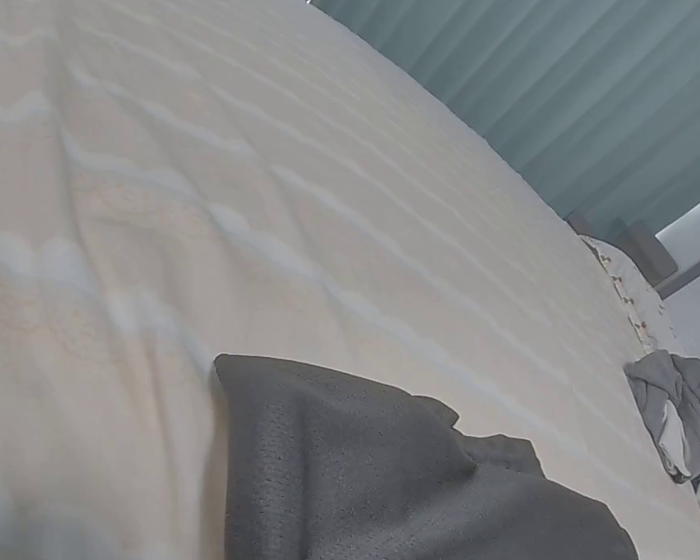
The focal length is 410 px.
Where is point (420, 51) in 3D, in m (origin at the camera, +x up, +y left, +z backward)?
(0.792, -0.263, -1.422)

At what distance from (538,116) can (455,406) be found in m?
1.630

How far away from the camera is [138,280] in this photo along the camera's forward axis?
0.435 ft

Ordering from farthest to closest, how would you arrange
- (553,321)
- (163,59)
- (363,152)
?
(553,321) > (363,152) > (163,59)

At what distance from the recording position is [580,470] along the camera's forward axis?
11.97 inches

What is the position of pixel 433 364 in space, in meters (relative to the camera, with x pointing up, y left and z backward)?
(-0.046, -0.048, -0.234)

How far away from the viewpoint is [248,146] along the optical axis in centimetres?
25.2

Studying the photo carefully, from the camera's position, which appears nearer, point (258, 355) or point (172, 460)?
point (172, 460)

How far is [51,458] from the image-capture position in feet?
0.254

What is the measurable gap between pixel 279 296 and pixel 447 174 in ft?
1.441

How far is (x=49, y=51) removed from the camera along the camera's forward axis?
7.40 inches

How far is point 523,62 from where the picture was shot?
4.691 ft

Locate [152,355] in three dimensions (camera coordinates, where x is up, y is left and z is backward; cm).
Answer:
(-2.2, 6.0, -11.7)

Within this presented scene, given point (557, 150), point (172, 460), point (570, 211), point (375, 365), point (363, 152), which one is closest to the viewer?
point (172, 460)

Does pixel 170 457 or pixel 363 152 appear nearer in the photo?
pixel 170 457

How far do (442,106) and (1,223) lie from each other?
1.200 m

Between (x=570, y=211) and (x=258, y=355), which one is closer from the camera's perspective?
(x=258, y=355)

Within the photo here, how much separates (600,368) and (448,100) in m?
1.236

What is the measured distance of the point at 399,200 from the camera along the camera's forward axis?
0.361 meters

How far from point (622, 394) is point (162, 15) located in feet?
2.424

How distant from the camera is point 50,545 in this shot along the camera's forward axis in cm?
6.5

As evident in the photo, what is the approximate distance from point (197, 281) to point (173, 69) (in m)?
0.196

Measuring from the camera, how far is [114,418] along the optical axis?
95 millimetres
